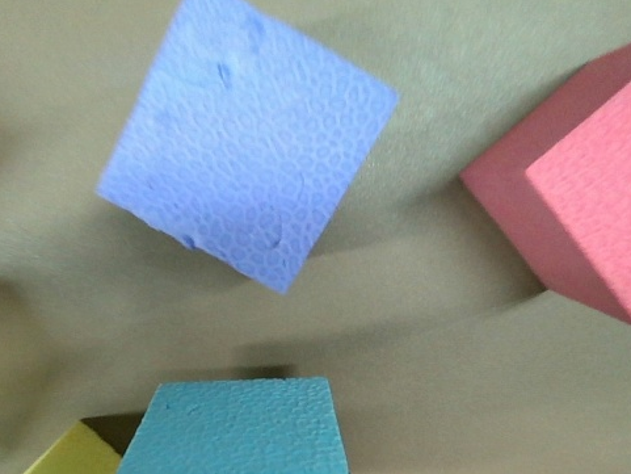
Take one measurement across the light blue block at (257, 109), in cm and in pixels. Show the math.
Real span ≈ 6.1 cm
Endpoints: (181, 242), (301, 33)
Span in the image = sqrt((301 - 181)^2 + (242 - 33)^2) = 241 px
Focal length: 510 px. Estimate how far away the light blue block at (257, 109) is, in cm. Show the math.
Depth = focal length * real span / span in the image = 510 * 6.1 / 241 = 12.9 cm
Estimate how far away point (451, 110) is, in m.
0.184
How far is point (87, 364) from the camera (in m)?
0.213
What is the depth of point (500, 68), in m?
0.180
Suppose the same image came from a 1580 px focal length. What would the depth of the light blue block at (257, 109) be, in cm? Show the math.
Depth = focal length * real span / span in the image = 1580 * 6.1 / 241 = 40.0 cm
